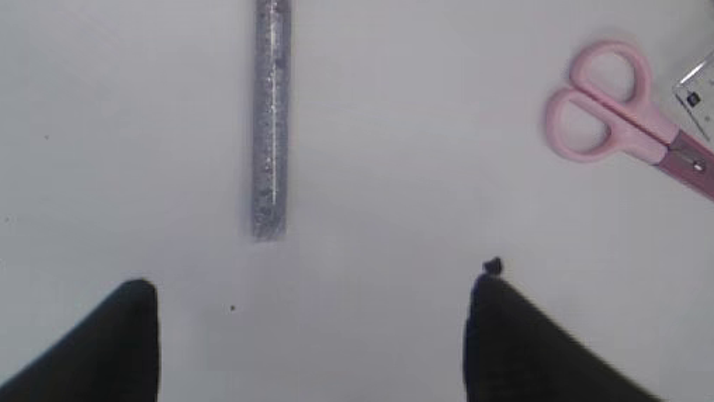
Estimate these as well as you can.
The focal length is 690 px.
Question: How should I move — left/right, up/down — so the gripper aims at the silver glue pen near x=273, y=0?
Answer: 0.014 metres to the left / 0.034 metres up

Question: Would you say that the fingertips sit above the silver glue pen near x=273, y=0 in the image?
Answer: No

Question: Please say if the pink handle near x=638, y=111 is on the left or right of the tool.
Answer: Right

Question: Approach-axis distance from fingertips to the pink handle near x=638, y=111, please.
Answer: 0.176 metres

